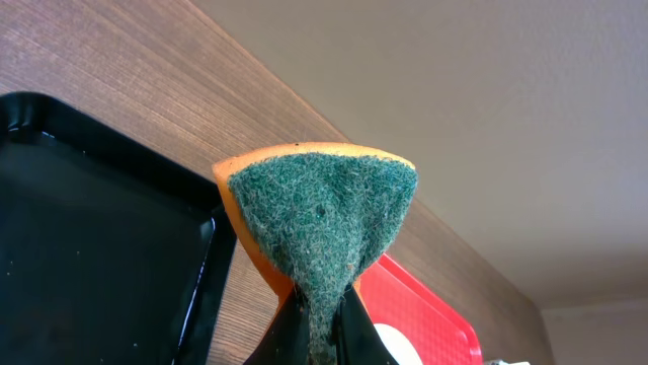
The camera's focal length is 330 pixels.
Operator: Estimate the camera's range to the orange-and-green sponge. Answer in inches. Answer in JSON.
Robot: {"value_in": 3.2}
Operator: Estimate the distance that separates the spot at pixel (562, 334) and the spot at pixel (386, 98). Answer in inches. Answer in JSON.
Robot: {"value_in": 39.7}
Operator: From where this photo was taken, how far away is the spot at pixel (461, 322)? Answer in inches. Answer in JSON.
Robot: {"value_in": 23.5}
